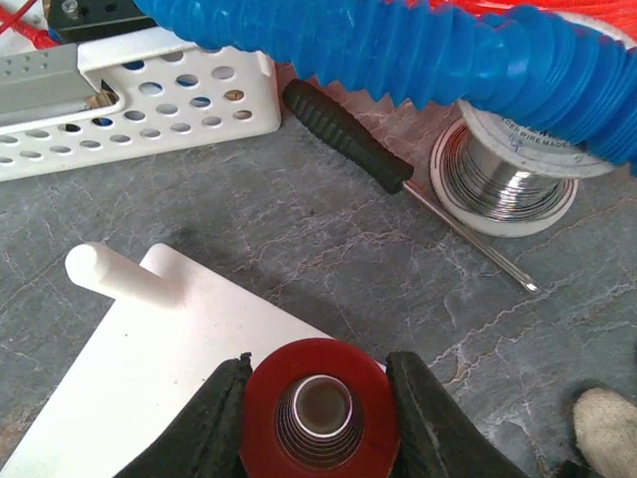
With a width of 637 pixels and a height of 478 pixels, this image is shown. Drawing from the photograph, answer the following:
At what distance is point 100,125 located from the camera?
18.0 cm

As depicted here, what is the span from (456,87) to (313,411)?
8.1cm

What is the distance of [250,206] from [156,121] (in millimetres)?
56

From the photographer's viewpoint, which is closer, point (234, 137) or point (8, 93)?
point (8, 93)

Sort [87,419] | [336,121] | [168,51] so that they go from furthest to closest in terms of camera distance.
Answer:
1. [336,121]
2. [87,419]
3. [168,51]

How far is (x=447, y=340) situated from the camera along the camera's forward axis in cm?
17.6

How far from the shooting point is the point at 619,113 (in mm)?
111

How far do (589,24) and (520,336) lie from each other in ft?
0.383

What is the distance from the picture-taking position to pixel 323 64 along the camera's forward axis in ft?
0.346

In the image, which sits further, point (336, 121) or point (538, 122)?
point (336, 121)

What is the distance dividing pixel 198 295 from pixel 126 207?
6.7 centimetres

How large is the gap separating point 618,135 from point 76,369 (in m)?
0.202

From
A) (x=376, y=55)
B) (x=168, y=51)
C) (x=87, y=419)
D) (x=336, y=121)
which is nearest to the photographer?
(x=376, y=55)

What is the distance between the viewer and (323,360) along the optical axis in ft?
0.283

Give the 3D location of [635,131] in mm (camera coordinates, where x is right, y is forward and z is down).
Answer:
(81, 110, -28)

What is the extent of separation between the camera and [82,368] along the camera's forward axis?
169 millimetres

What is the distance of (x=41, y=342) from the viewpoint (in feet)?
0.620

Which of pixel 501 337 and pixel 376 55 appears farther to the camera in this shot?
pixel 501 337

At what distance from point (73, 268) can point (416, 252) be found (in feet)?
0.436

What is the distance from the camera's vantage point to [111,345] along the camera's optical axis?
171mm

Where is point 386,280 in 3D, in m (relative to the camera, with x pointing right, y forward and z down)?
(0.029, 0.186, 0.018)

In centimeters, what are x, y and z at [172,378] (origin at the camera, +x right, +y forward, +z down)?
(-5.7, 16.6, 5.5)

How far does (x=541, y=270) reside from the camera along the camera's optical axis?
18.2 centimetres
